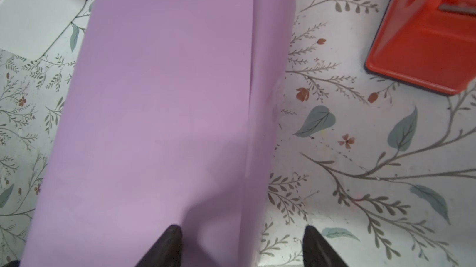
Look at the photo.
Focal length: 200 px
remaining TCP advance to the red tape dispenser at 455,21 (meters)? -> 0.044 m
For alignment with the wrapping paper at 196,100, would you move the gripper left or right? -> Left
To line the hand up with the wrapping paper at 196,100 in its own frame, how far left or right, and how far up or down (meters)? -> 0.025 m left; 0.052 m up
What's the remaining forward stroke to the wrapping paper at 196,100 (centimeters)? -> 3.6 cm
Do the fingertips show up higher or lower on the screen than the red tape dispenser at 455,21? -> Lower
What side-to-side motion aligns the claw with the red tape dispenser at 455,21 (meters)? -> 0.102 m right
